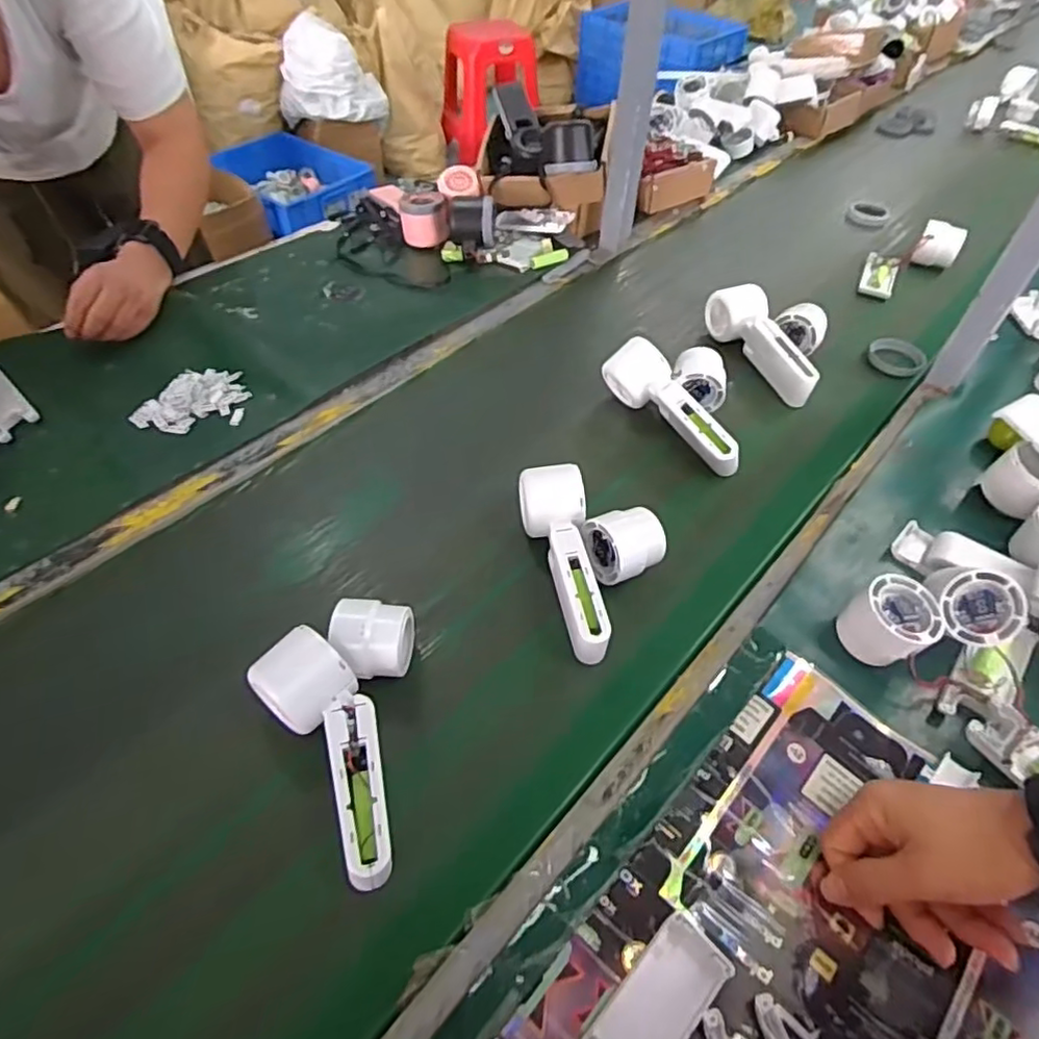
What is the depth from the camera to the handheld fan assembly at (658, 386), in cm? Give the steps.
Edge pixels: (614, 352), (735, 473)
Actual span across the view ≈ 16.9 cm
Span in the image = √((735 - 614)² + (473 - 352)²) = 171 px
Focal length ≈ 640 px
Distance = focal length · actual span / span in the image = 640 · 16.9 / 171 = 63.3 cm
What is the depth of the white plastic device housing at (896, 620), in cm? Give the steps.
Edge pixels: (840, 644), (932, 594)
Actual span across the view ≈ 7.6 cm
Span in the image = √((932 - 840)² + (644 - 594)²) = 105 px
Distance = focal length · actual span / span in the image = 640 · 7.6 / 105 = 46.3 cm
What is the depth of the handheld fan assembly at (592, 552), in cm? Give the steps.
Edge pixels: (526, 468), (602, 660)
Actual span across the view ≈ 16.6 cm
Span in the image = √((602 - 526)² + (660 - 468)²) = 206 px
Distance = focal length · actual span / span in the image = 640 · 16.6 / 206 = 51.6 cm
